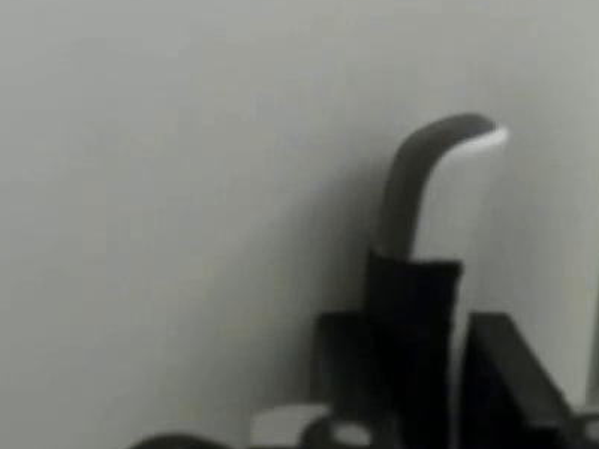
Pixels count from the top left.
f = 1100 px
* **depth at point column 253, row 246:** 163 millimeters.
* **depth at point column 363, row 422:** 132 millimeters.
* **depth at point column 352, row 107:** 168 millimeters.
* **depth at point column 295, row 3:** 160 millimeters.
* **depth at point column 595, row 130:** 197 millimeters.
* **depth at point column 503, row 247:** 190 millimeters.
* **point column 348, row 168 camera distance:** 170 millimeters.
